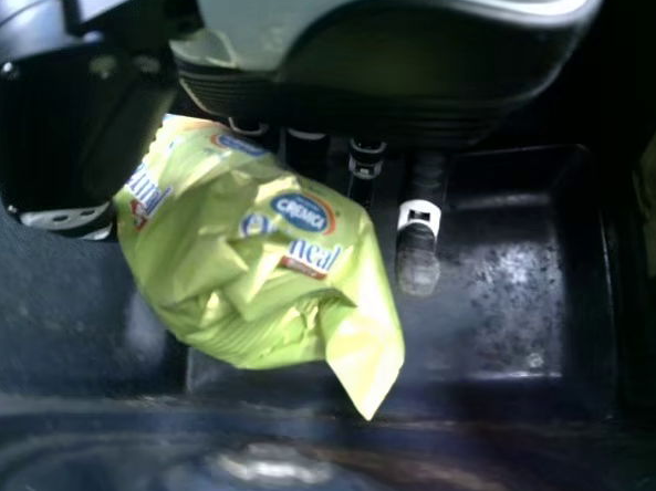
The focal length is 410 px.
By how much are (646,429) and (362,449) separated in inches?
5.79

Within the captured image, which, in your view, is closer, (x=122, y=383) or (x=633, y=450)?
(x=633, y=450)

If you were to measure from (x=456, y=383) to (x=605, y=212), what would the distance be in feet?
0.488

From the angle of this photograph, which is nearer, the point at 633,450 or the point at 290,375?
the point at 633,450

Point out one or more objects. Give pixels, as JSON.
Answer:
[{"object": "crumpled biscuit packet", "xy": [257, 258]}]

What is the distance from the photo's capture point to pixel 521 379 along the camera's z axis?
0.819ft

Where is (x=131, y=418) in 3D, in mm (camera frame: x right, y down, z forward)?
(-110, 96, 205)

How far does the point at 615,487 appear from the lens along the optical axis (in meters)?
0.104

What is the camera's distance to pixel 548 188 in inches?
10.63

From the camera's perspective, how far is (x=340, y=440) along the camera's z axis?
212mm

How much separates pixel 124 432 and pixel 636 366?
26.6cm

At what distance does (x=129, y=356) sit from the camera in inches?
10.27

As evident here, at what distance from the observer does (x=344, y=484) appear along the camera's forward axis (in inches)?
5.19

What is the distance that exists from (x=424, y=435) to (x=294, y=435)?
0.240 feet

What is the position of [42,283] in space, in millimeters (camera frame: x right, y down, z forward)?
(-169, 23, 212)

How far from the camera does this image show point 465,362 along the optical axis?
26.6 centimetres

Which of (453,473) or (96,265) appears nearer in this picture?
(453,473)

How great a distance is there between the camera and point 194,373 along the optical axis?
304 millimetres
